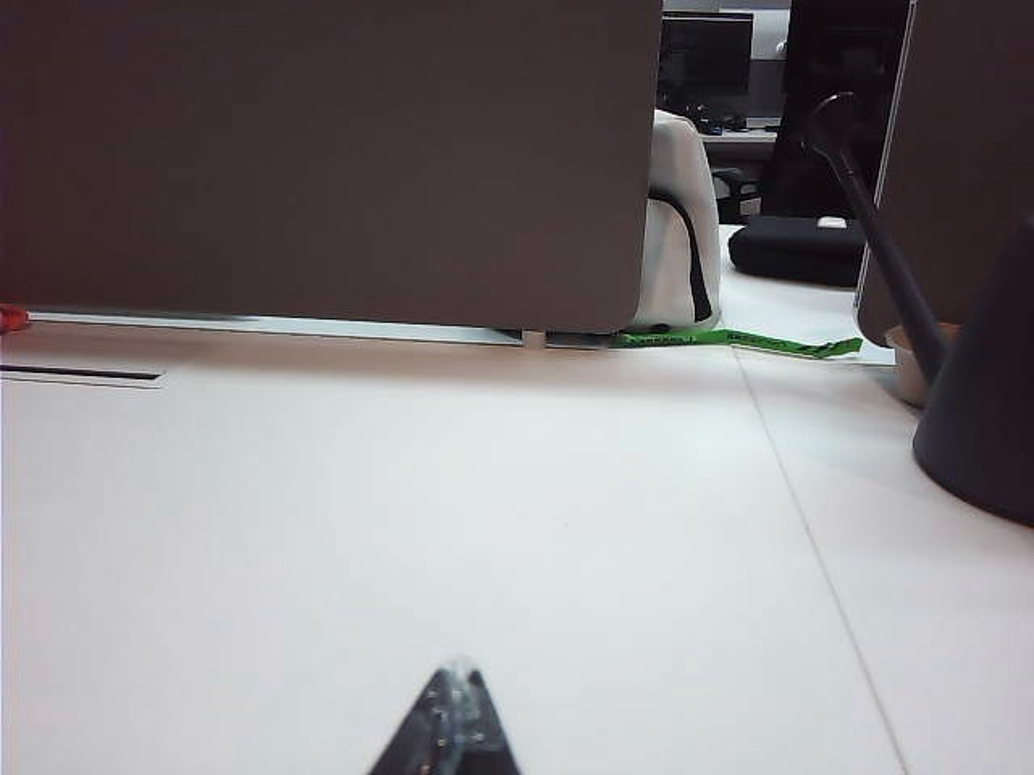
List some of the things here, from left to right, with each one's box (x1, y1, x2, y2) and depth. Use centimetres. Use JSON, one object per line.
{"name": "dark gray divider panel", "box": [0, 0, 659, 331], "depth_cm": 66.1}
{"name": "red object", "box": [0, 305, 29, 334], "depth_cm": 75.6}
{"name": "green lanyard", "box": [611, 329, 863, 358], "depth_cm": 75.8}
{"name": "white bag", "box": [630, 110, 721, 329], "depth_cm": 74.4}
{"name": "black computer monitor", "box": [658, 11, 753, 113], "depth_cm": 361.0}
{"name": "black office chair", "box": [711, 168, 761, 224], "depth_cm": 343.0}
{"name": "black case", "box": [729, 216, 866, 287], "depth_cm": 99.6}
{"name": "black computer monitor", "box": [785, 0, 910, 94], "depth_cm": 282.7}
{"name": "black watering can", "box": [803, 94, 1034, 526], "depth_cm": 47.0}
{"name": "dark gray divider panel", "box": [858, 0, 1034, 342], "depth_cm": 62.6}

